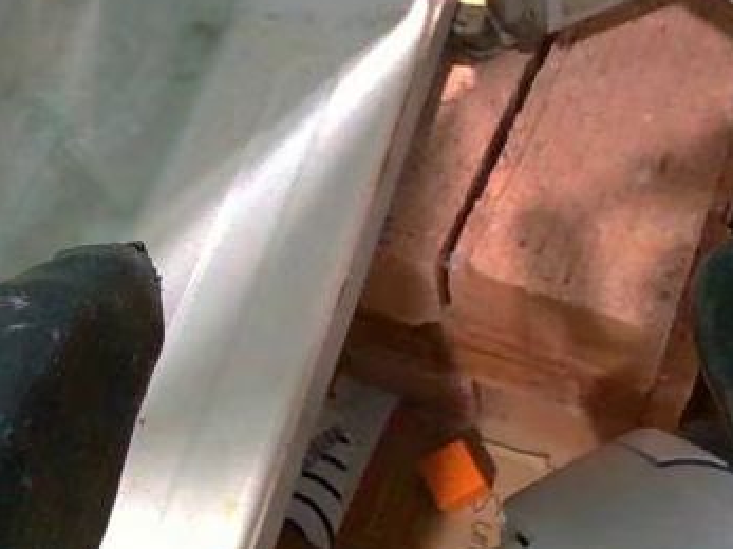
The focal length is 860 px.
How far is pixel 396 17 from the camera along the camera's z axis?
0.331 metres

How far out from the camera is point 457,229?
0.347 m

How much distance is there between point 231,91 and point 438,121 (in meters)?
0.091

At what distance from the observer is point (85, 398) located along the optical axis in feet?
0.256

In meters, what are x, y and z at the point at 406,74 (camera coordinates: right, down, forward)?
(0.016, -0.078, 0.327)

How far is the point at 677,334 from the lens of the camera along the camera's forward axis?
32.1cm

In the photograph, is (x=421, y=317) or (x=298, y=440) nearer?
(x=298, y=440)

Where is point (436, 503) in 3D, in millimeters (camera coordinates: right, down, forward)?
(40, 129, 482)

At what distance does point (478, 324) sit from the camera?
374 millimetres

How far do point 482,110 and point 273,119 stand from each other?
97 mm

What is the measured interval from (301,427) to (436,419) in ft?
0.805

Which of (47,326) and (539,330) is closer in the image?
(47,326)

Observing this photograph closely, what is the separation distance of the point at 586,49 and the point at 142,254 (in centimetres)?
31.1

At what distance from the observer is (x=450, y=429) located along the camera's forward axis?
0.502 metres

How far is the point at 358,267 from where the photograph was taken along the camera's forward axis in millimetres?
297

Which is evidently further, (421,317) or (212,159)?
(421,317)

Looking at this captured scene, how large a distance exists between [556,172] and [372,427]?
0.218 metres

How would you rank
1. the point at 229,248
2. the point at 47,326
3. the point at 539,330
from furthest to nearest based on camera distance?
the point at 539,330
the point at 229,248
the point at 47,326

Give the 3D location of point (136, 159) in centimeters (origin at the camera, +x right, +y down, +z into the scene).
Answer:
(-8.6, -4.3, 31.5)

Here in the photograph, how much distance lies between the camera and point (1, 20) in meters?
0.261

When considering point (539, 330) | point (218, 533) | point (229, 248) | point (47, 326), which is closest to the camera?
point (47, 326)

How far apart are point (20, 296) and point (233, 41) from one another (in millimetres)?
279

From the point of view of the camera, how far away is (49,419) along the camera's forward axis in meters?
0.070
